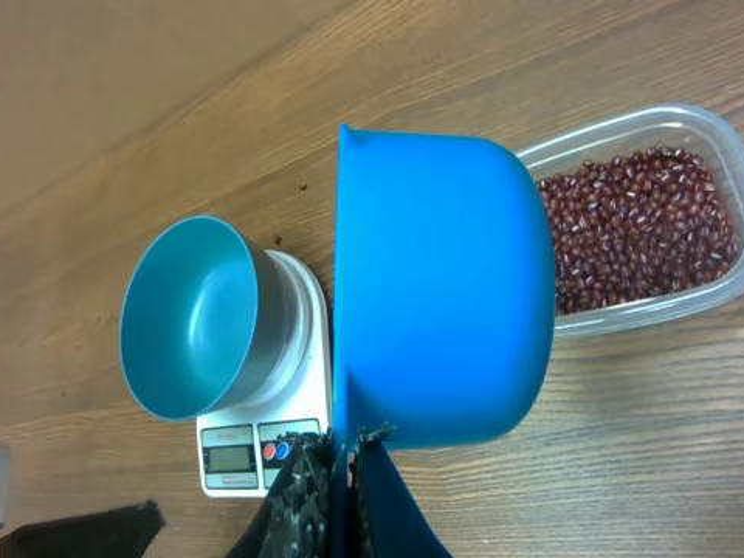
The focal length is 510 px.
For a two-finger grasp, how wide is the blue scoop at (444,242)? 4.2 cm or so.
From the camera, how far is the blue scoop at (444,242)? The blue scoop at (444,242) sits about 9.4 cm away.
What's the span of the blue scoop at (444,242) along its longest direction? Around 6.5 cm long.
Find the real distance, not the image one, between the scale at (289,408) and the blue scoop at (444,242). 35.9 cm or so.
